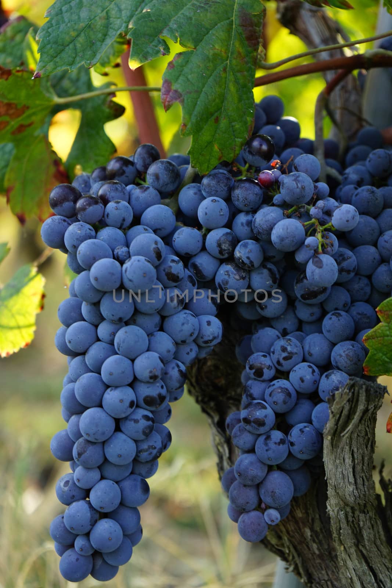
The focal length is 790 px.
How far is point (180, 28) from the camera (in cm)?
35.2
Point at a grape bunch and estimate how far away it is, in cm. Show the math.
Location: (118, 354)
Edges: (103, 580), (141, 145)
Apparent span = √((141 − 103)² + (580 − 145)²) = 437 px
Physical span ≈ 18.9 cm
Depth = focal length × physical span ÷ apparent span = 790 × 18.9 ÷ 437 = 34.2 cm
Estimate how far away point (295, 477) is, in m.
0.36
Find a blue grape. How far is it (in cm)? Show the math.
Location: (80, 517)
Edges: (68, 530), (92, 504)
Apparent span = √((92 − 68)² + (530 − 504)²) = 35 px
Physical span ≈ 1.4 cm
Depth = focal length × physical span ÷ apparent span = 790 × 1.4 ÷ 35 = 31.6 cm
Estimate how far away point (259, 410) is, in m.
0.35
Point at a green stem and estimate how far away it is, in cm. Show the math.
Location: (104, 92)
Edges: (54, 100), (158, 86)
Apparent span = √((158 − 54)² + (100 − 86)²) = 105 px
Physical span ≈ 5.8 cm
Depth = focal length × physical span ÷ apparent span = 790 × 5.8 ÷ 105 = 43.6 cm
